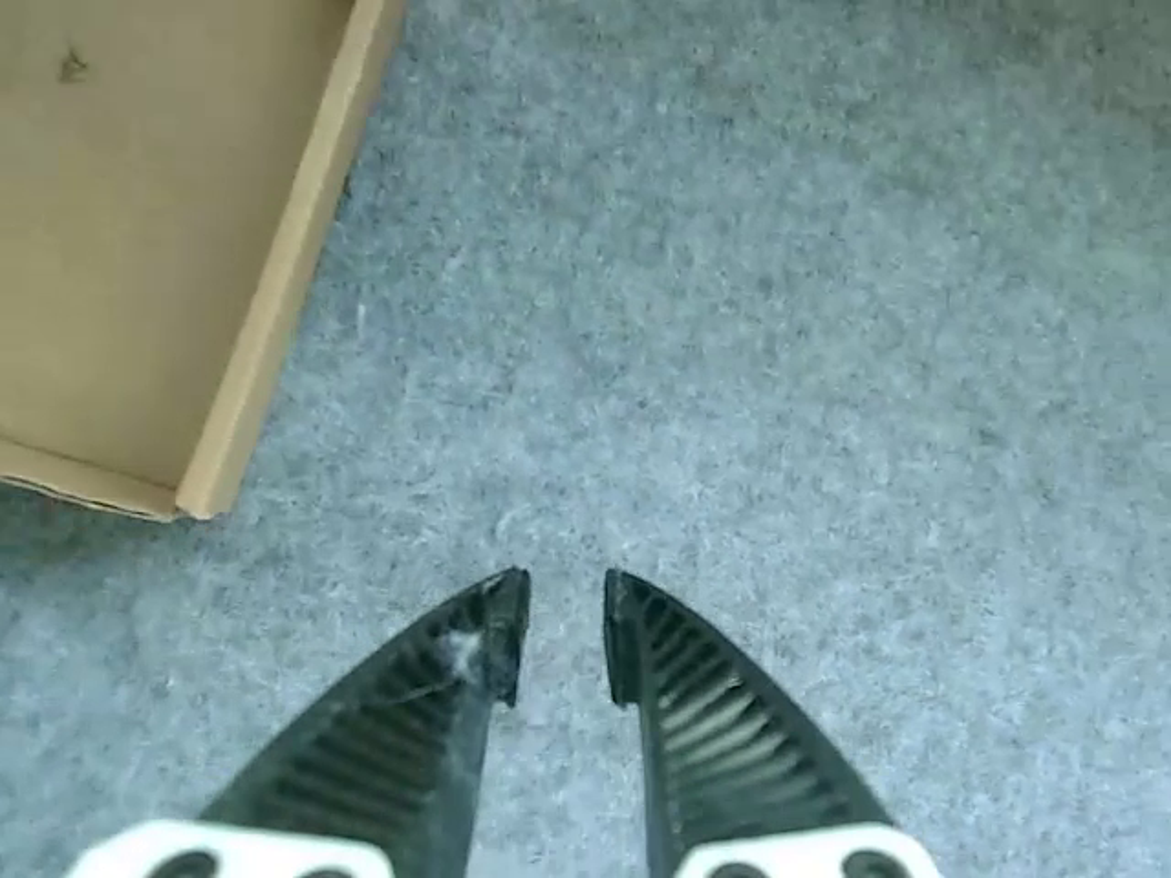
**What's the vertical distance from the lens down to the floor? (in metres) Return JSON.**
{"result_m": 0.222}

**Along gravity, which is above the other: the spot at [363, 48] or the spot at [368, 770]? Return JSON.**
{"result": "spot at [368, 770]"}

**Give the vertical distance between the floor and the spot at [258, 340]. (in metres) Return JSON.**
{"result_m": 0.042}

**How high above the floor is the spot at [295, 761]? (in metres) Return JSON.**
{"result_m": 0.132}

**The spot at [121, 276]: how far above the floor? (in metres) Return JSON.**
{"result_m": 0.000}

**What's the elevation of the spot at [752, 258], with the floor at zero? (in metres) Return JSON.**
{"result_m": 0.000}

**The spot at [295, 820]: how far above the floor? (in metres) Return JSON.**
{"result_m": 0.138}

